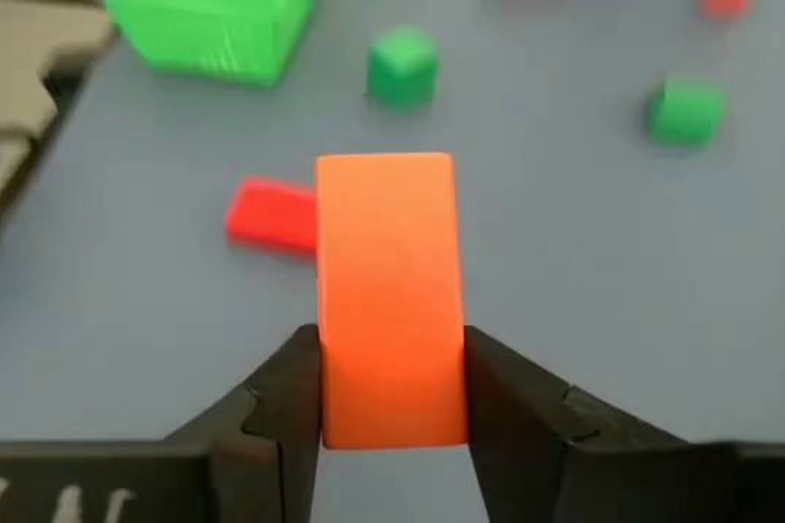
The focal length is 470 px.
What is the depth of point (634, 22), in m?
0.313
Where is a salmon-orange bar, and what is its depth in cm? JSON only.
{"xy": [388, 295], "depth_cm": 9.0}
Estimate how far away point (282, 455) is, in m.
0.062
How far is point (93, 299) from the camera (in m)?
0.218
